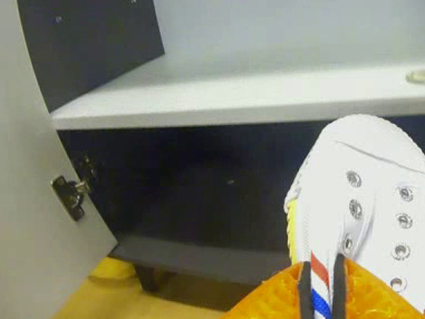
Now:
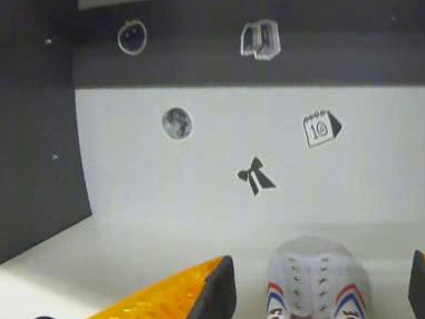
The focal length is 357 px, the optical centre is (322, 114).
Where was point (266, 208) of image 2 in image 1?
[315, 5]
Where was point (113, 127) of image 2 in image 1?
out of view
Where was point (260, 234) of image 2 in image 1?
[314, 28]
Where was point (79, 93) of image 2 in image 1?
out of view
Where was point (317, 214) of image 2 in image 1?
[358, 8]
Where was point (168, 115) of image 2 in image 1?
out of view
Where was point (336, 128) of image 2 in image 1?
out of view
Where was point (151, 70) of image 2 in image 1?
out of view
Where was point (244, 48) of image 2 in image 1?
out of view
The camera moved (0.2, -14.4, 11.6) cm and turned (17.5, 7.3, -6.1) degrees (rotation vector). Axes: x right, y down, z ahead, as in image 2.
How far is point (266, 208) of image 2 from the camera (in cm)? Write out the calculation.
Match in image 1: (315, 5)
Lens distortion: too large to triangulate
Depth by eye ≈ 39.4 cm
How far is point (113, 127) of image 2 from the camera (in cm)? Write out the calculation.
Match in image 1: out of view, so can't triangulate
Depth by eye ≈ 39.3 cm
